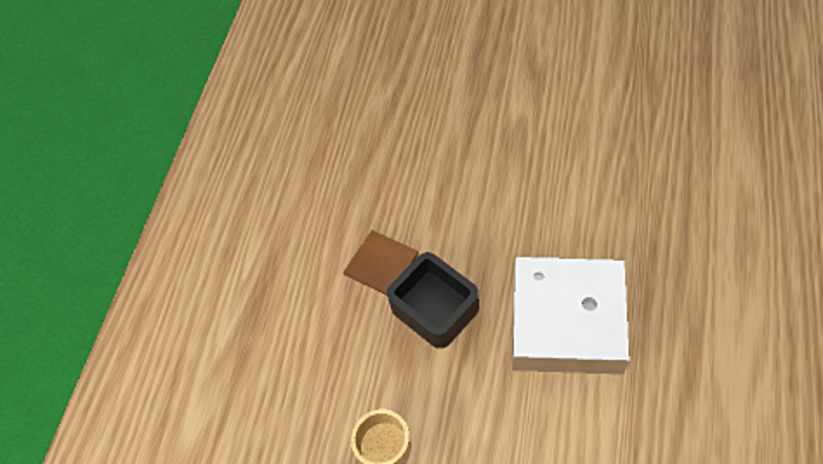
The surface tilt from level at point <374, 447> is 0°.
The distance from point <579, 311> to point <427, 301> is 15.9 cm.
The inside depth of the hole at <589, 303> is 1.2 cm.
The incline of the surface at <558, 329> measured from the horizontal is 0°.
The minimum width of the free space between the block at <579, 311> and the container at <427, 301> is 3.6 cm.
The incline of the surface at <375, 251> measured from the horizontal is 0°.
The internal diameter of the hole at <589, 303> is 1.5 cm.
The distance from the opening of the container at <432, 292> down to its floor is 3.1 cm.
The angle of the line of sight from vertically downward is 30°.
